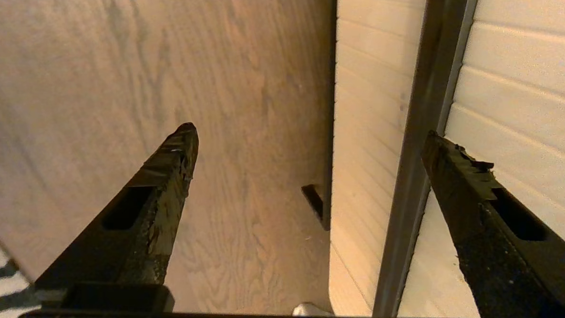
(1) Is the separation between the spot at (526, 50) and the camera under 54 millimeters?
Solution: no
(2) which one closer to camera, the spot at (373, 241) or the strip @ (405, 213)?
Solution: the strip @ (405, 213)
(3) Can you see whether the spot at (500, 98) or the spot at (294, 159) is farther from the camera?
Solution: the spot at (294, 159)
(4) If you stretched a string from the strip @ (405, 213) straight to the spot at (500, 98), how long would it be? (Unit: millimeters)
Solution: 105 millimeters
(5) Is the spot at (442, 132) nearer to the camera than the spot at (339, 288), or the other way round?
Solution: the spot at (442, 132)
